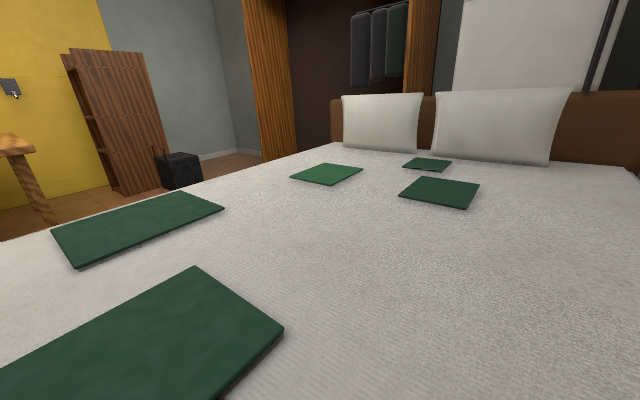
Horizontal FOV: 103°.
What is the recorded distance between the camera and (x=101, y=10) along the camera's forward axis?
2.81m

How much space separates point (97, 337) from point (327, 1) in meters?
3.08

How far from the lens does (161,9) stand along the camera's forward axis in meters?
3.23

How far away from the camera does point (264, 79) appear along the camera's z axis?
2.84m

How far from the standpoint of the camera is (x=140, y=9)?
3069 mm

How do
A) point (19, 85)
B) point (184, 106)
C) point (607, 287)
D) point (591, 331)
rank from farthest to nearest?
point (184, 106) → point (19, 85) → point (607, 287) → point (591, 331)

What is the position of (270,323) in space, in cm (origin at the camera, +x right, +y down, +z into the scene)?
(-8.9, 22.3, 46.4)

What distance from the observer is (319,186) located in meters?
1.17

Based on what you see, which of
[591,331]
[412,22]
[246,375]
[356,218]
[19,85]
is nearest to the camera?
[246,375]

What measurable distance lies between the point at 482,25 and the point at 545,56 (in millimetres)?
367

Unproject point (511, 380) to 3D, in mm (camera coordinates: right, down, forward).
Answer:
(277, 261, 371)

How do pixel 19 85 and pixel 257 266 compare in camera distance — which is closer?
pixel 257 266

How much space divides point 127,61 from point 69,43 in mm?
760

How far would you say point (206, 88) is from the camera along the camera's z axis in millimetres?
3868

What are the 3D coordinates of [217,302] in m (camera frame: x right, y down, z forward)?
(-0.206, 0.206, 0.517)

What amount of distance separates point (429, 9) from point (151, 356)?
2.42 m

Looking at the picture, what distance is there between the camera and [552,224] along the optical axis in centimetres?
76.6

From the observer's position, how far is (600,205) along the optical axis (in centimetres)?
86.4

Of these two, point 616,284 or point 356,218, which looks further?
point 356,218

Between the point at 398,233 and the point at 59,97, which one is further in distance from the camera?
the point at 59,97

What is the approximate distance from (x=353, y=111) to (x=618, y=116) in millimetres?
1316

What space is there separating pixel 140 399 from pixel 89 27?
3.80 m

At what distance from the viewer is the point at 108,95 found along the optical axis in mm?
2390
